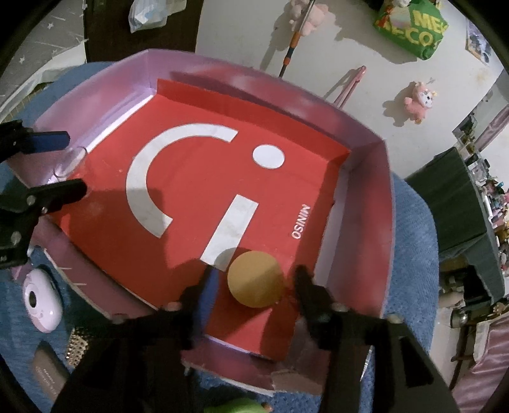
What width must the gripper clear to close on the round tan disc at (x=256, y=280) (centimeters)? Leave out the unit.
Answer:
3.8
